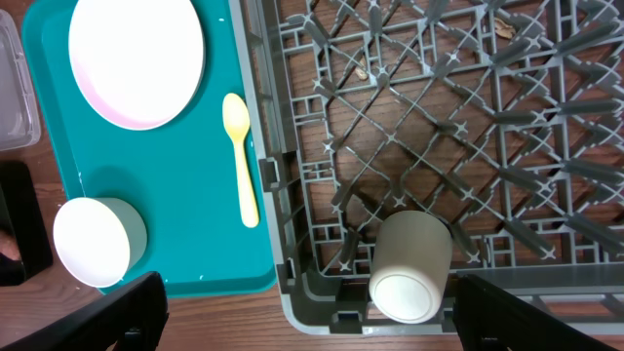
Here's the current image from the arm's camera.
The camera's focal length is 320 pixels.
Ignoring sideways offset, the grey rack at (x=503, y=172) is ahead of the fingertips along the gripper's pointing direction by 8.2 in.
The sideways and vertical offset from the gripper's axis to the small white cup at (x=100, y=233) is 10.5 in left and 6.4 in down.
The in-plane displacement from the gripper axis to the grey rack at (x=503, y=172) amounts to 7.4 in right and 2.1 in down.
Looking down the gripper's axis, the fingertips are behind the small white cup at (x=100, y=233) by 10.1 in.
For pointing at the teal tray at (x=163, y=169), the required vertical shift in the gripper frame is down.
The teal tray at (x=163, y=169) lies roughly 14.6 in from the fingertips.
